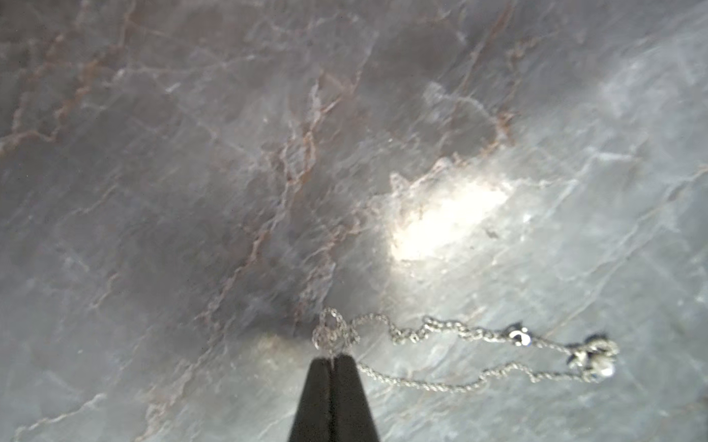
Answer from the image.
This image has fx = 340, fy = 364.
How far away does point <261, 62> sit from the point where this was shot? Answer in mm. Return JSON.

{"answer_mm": 85}

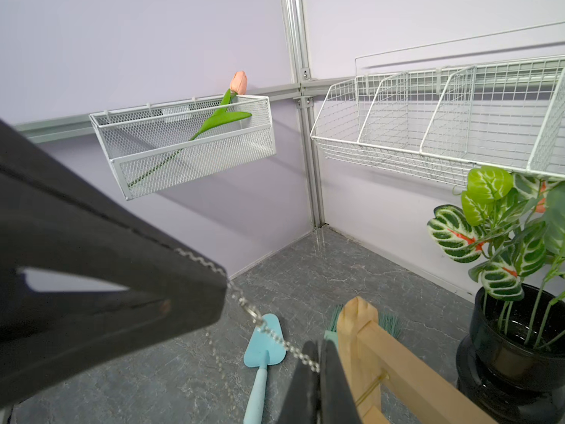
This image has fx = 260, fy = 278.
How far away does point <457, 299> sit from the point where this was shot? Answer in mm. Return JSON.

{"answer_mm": 466}

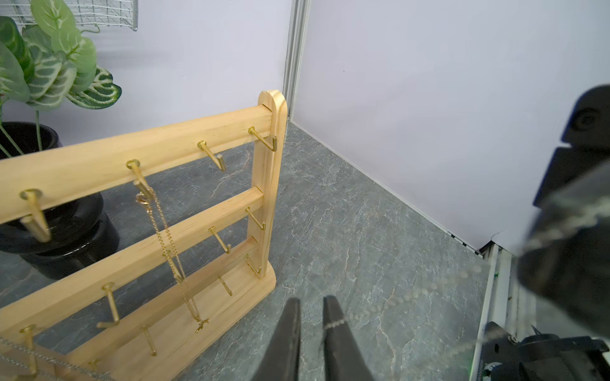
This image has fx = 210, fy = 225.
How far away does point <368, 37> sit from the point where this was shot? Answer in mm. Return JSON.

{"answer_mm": 546}

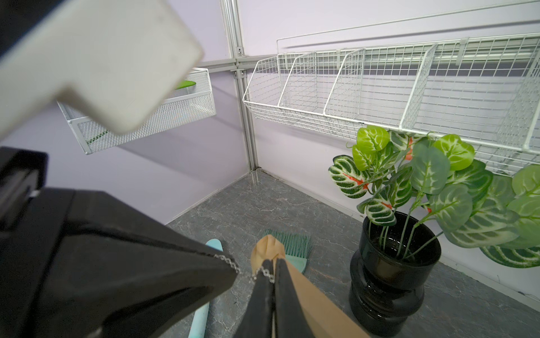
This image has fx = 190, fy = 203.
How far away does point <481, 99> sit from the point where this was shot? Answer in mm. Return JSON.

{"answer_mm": 296}

